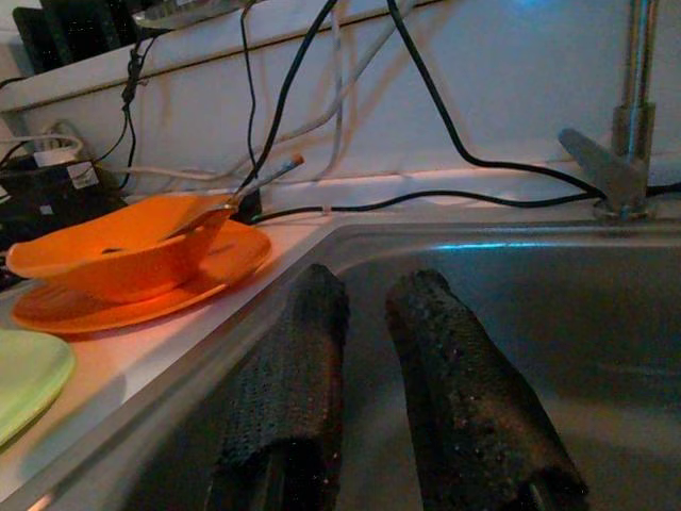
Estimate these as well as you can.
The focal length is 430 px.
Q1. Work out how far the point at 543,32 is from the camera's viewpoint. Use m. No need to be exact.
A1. 0.35 m.

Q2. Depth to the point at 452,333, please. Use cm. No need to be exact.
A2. 7 cm.

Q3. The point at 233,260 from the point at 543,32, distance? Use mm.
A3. 330 mm.

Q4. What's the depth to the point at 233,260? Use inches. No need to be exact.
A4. 16 in.

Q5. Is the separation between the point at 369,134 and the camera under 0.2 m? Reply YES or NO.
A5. NO.

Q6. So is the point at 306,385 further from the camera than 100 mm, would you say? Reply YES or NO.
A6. NO.

